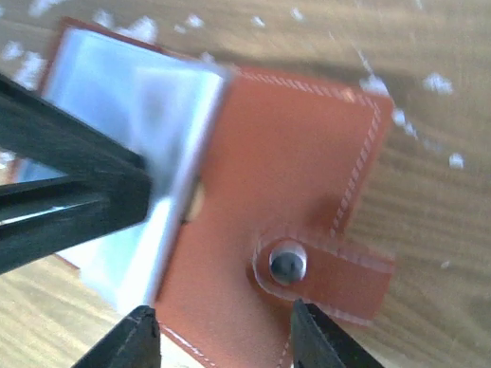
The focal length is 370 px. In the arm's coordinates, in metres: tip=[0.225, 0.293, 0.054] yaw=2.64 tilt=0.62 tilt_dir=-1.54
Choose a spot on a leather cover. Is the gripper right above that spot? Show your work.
Leather cover: pixel (295, 142)
Spot straight below the gripper: (255, 303)
Gap right in the image ≈ 0.014 m
Gap up in the image ≈ 0.053 m
Image right, in the arm's axes = (cos(yaw), sin(yaw)) = (cos(2.64), sin(2.64)) = (-0.877, 0.481)
Image up, in the arm's axes = (-sin(yaw), cos(yaw)) = (-0.481, -0.877)
Move = gap right × image right + gap up × image up = 0.014 × (-0.877, 0.481) + 0.053 × (-0.481, -0.877) = (-0.038, -0.040) m
Target = tip + move = (0.225, 0.293) + (-0.038, -0.040) = (0.187, 0.253) m
Distance to move = √((-0.038)² + (-0.040)²) = 0.055 m
Lined up (within 0.02 m)? 0.055 ≥ 0.02, so no
